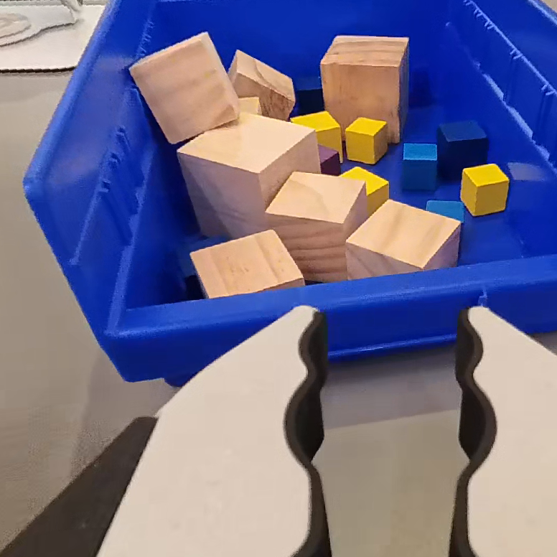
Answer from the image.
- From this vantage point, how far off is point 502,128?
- Looks like 32.6 cm.
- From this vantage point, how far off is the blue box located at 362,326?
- Looks like 21.9 cm.
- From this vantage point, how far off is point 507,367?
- Looks like 9.7 cm.
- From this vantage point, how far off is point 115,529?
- Looks like 7.6 cm.
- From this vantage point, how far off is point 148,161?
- Looks like 30.9 cm.
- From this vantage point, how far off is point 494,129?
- Looks like 33.6 cm.
